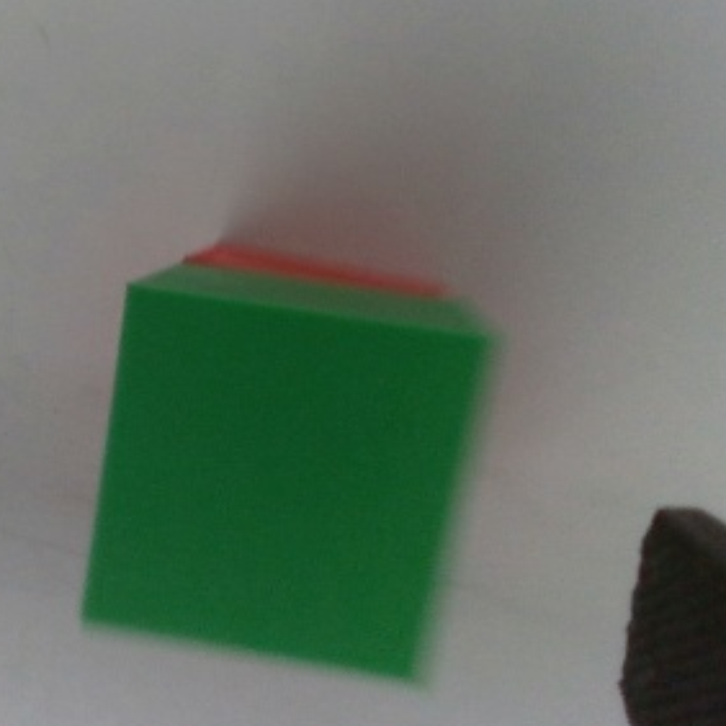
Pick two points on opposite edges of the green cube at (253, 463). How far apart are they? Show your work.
Physical size ≈ 5.2 cm
Endpoints: (109, 443), (455, 492)
Size in the image = √((455 − 109)² + (492 − 443)²) = 349 px
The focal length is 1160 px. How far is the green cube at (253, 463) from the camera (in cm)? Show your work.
Depth = focal length × physical size / size in the image = 1160 × 5.2 / 349 = 17.3 cm
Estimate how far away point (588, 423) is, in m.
0.262
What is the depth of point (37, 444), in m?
0.279
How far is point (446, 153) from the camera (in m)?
0.262
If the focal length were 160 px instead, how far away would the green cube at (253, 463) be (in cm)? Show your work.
Depth = focal length × physical size / size in the image = 160 × 5.2 / 349 = 2.4 cm
